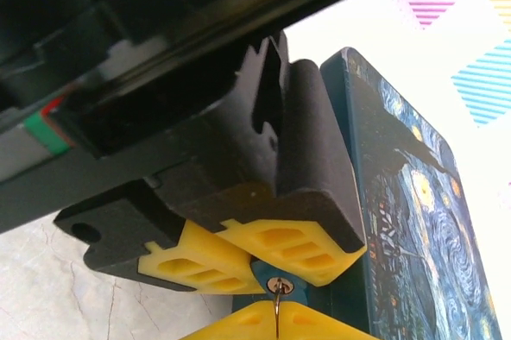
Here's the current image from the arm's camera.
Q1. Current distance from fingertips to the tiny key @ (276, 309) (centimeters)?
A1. 0.9 cm

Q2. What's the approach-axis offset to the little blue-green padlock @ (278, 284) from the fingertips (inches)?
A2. 0.4 in

